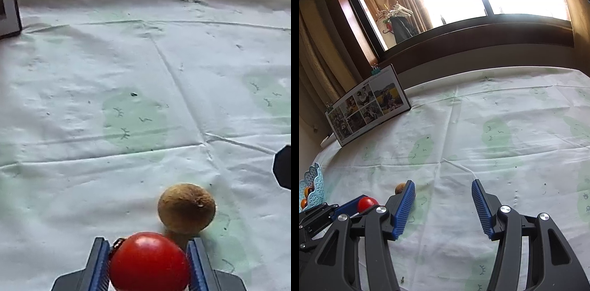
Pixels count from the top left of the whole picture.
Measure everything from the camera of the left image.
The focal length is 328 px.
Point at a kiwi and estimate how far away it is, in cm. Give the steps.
Location: (185, 208)
Edges: (166, 227), (205, 189)
Span in the image = √((205 − 166)² + (227 − 189)²) = 54 px
Actual span ≈ 2.6 cm
Distance from the camera = focal length × actual span / span in the image = 328 × 2.6 / 54 = 15.8 cm
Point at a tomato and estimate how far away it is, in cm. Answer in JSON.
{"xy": [150, 271], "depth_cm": 10.5}
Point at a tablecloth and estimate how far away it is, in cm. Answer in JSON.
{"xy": [69, 116], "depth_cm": 21.7}
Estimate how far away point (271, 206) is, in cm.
18.0
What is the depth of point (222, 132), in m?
0.219
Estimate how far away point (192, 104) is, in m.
0.237
